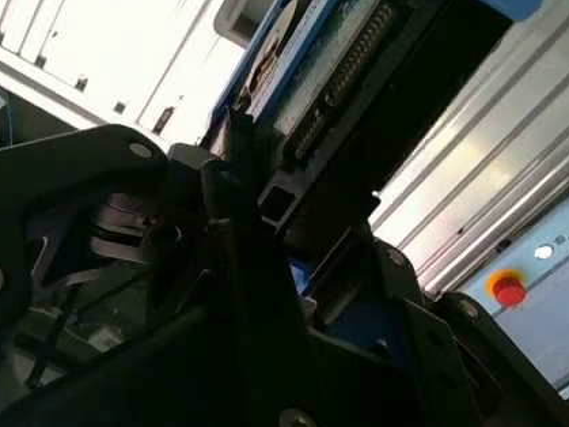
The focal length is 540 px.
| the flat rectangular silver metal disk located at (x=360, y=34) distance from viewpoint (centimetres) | 11.6 |
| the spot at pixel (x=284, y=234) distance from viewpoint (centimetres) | 13.1 |
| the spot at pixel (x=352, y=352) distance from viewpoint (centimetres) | 9.1 |
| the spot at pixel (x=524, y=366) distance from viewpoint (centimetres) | 11.1 |
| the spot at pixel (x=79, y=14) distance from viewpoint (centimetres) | 44.6 |
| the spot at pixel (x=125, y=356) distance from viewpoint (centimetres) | 7.0 |
